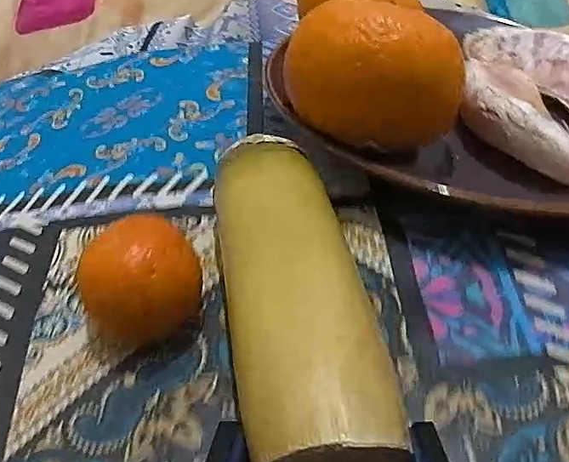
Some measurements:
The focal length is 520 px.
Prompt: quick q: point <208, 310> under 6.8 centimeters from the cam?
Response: no

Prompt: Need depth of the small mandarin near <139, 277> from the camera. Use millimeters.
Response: 135 millimeters

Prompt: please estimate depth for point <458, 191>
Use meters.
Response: 0.159 meters

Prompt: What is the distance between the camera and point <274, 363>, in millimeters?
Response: 110 millimeters

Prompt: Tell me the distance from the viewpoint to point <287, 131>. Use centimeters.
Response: 22.3 centimeters

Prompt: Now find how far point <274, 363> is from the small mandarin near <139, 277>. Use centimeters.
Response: 4.7 centimeters

